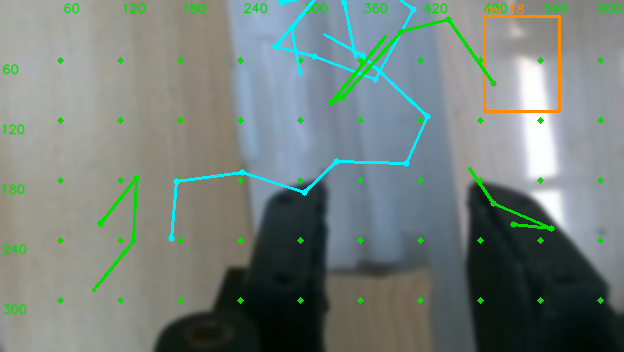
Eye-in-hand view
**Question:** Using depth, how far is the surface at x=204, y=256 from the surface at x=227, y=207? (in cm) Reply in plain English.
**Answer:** Close to 1.6 centimetres.

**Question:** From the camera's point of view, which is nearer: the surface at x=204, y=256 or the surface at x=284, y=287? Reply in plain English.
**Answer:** Pretty sure it's the surface at x=284, y=287.

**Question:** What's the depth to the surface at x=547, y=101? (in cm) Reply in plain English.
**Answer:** 17.4 centimetres from the camera.

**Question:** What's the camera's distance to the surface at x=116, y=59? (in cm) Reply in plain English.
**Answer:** 19.1 centimetres from the camera.

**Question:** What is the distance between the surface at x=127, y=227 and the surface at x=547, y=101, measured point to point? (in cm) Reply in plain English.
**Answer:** Around 12.8 centimetres, point to point.

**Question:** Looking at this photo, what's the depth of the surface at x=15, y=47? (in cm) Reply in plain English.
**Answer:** I'd estimate 19.4 centimetres.

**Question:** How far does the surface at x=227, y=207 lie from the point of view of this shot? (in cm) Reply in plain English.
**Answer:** It's 18.4 centimetres away.

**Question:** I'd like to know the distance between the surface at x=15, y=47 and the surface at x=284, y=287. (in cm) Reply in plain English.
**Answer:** The distance is about 15.6 centimetres.

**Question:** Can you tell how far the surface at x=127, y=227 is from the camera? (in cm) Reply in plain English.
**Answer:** The surface at x=127, y=227 sits about 18.8 centimetres away.

